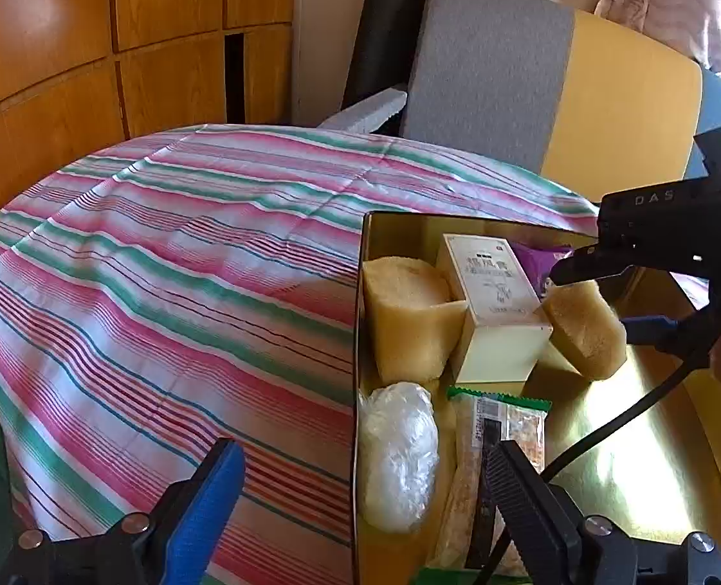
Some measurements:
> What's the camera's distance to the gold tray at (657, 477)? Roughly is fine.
181 millimetres
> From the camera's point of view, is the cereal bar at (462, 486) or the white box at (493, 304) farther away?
the white box
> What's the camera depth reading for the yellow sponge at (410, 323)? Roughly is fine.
208 millimetres
